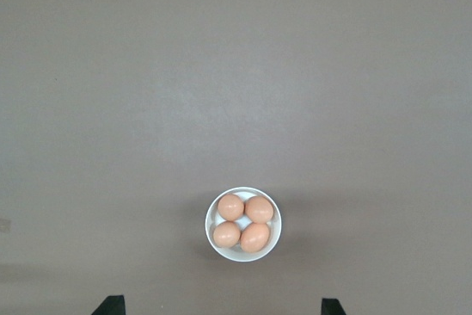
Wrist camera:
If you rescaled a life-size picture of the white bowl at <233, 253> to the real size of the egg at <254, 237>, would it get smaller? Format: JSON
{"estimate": "yes"}
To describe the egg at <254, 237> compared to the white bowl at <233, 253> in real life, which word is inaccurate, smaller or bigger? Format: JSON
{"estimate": "bigger"}
